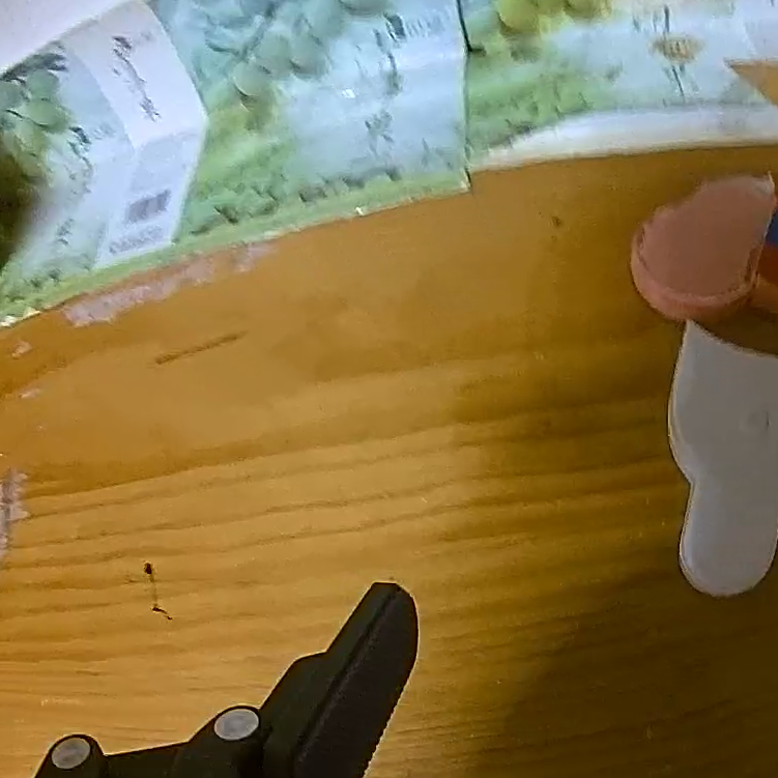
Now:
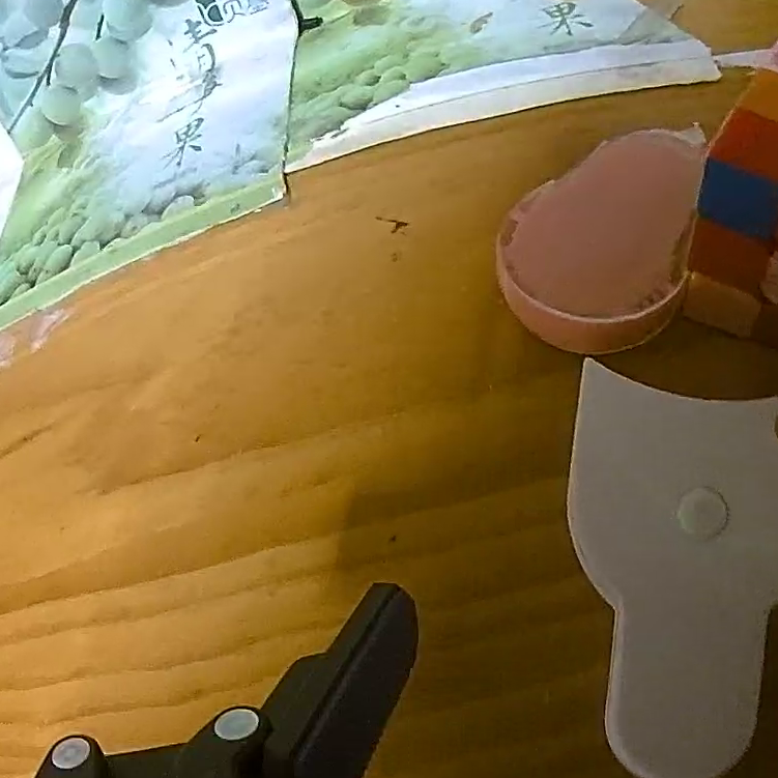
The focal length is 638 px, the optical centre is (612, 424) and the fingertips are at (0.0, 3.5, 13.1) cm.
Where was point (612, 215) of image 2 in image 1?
[711, 234]
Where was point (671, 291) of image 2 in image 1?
[744, 286]
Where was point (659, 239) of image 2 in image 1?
[739, 253]
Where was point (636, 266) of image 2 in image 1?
[723, 268]
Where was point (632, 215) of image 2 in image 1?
[723, 236]
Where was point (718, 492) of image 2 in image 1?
[762, 413]
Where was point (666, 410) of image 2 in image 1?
[736, 359]
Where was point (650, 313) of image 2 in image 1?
[730, 298]
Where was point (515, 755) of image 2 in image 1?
[615, 571]
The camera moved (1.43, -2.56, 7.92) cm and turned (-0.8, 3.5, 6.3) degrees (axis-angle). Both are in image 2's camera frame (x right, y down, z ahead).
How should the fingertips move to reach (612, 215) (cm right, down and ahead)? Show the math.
Match in image 1: (711, 234)
Lens distortion: too large to triangulate
Estimated depth ≈ 15.3 cm
Right of the camera ≈ 0.0 cm
Down from the camera ≈ -5.2 cm
Offset = (right, down, depth) − fingertips = (0.0, -5.2, 15.3) − (0.0, 3.5, 13.1) = (0.0, -8.7, 2.2) cm
Would closing now pinch that exact spot? no
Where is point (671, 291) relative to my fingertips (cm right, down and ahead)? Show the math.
Match in image 1: (744, 286)
Lens distortion: too large to triangulate
Estimated depth ≈ 14.7 cm
Right of the camera = (x − centre x) × depth ÷ focal length = (671 − 612) × 14.7 ÷ 638 = 1.4 cm
Down from the camera = (y − centre y) × depth ÷ focal length = (291 − 424) × 14.7 ÷ 638 = -3.1 cm
Offset = (right, down, depth) − fingertips = (1.4, -3.1, 14.7) − (0.0, 3.5, 13.1) = (1.4, -6.6, 1.6) cm
Would closing now pinch that exact spot? no
